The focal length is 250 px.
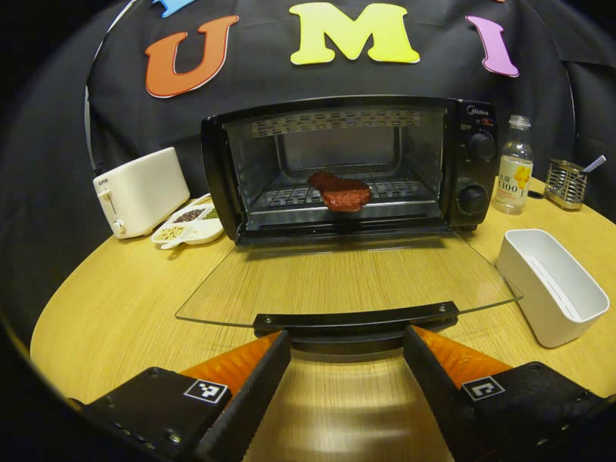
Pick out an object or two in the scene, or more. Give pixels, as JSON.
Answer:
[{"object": "wire holder", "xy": [565, 183]}, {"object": "white toaster", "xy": [140, 191]}, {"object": "round wooden table", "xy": [117, 301]}, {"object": "white rectangular tub", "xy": [551, 284]}, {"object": "electric oven", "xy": [351, 165]}, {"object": "clear bottle", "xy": [515, 167]}]

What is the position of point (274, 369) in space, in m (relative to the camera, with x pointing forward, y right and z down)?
(0.109, -0.021, 0.083)

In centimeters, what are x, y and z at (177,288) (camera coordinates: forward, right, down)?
(26.3, -16.7, 7.9)

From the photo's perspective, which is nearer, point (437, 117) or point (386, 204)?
point (437, 117)

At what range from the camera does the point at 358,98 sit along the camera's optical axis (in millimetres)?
198

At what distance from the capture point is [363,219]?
27.8 cm

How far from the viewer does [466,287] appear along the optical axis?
0.189m

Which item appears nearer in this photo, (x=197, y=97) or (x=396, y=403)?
(x=396, y=403)

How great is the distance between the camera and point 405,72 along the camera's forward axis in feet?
1.474

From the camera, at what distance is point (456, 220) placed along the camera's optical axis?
0.242 meters

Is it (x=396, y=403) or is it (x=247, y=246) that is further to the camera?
(x=247, y=246)

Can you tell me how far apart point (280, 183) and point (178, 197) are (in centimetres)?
28.5

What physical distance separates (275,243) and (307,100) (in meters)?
0.205

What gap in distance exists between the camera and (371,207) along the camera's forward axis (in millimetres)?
286

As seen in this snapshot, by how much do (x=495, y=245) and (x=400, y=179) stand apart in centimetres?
18.6

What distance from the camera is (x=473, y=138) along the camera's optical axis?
0.616 ft

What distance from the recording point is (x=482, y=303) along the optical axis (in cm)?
16.4

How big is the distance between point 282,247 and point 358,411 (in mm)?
235
